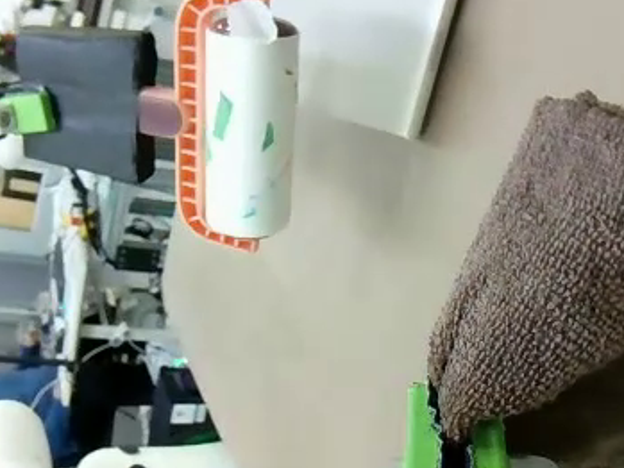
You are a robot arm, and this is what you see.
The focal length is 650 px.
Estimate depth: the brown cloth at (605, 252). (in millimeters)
114 mm
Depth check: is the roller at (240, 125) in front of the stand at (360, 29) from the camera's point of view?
yes
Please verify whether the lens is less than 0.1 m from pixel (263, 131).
no
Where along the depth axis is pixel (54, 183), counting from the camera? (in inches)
104.9 in
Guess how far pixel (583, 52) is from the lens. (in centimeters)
26.1 cm
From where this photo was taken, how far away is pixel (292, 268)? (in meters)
0.493 m
